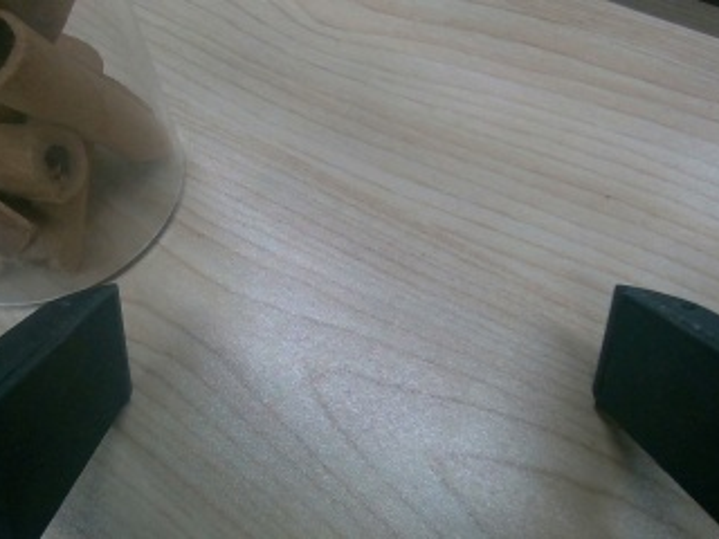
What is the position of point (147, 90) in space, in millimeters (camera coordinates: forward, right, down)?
(98, -44, -37)

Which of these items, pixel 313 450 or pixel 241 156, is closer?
pixel 313 450

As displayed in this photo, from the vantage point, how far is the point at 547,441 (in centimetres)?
9.6

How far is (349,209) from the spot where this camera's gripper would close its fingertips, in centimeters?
2.1

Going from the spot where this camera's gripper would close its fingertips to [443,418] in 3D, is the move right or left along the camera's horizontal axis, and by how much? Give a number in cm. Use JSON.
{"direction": "right", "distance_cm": 1.7}

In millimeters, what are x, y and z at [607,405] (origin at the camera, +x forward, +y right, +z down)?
(95, 46, 25)

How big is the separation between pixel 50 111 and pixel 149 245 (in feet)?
0.130

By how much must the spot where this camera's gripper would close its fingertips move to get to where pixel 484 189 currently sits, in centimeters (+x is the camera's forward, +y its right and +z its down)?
(0.9, 3.1, -2.6)

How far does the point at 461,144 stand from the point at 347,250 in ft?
0.141

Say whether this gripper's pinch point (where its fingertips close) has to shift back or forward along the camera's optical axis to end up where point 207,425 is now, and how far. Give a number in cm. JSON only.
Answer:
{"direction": "back", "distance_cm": 2.1}

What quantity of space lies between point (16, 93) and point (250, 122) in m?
0.066

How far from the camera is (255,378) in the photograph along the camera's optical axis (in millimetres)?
97

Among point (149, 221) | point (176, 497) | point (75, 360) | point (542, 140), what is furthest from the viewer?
point (542, 140)

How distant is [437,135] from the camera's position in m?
0.128

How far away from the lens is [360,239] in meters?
0.113

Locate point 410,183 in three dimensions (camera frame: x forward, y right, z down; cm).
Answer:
(12.1, 1.2, -2.1)

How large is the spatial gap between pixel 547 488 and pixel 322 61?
0.119 m

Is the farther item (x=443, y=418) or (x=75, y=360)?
(x=443, y=418)

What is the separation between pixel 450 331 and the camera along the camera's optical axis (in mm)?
104

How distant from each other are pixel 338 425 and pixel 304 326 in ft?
0.070

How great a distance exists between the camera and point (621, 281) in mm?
112

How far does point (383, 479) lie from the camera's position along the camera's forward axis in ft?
0.296

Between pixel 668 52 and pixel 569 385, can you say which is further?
pixel 668 52

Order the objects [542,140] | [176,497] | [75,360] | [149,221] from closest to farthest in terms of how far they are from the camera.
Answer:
[75,360] < [176,497] < [149,221] < [542,140]

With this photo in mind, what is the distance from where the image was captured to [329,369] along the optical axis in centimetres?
9.9

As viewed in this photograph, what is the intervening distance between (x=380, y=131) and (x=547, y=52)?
58 millimetres

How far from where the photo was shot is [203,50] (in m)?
0.138
